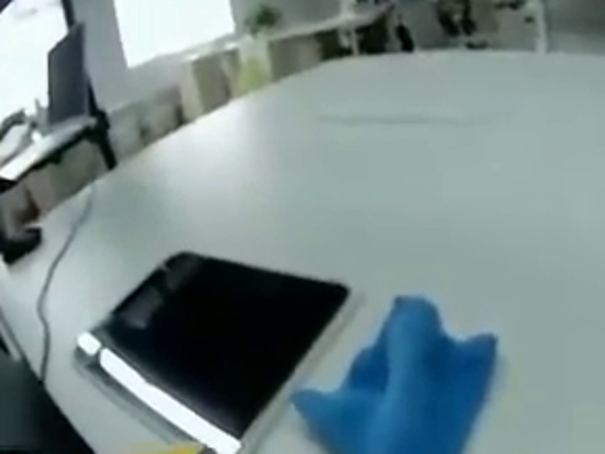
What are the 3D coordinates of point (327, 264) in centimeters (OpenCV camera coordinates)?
(2.1, 3.1, 36.4)

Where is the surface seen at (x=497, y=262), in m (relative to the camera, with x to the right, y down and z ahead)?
(0.142, 0.026, 0.301)

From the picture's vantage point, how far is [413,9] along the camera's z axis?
93.69 inches

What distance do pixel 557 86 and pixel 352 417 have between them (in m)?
0.709

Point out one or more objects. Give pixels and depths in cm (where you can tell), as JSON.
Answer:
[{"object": "crumpled blue cleaning cloth", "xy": [400, 398], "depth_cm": 20.4}, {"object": "dark rectangular mirror", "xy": [214, 342]}]

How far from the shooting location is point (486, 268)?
0.981 ft

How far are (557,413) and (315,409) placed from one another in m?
0.127

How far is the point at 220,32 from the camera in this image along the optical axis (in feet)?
18.057

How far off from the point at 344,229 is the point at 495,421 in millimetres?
241

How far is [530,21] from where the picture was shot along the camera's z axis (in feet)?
7.748

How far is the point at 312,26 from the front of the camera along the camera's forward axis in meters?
4.190

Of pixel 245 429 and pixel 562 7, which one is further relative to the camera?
pixel 562 7

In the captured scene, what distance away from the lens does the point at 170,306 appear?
0.374 meters

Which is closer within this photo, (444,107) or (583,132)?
(583,132)

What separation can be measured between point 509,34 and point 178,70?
405.5 cm

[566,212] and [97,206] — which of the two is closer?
[566,212]

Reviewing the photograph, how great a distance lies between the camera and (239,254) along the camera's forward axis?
0.424 metres

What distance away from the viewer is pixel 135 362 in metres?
0.322
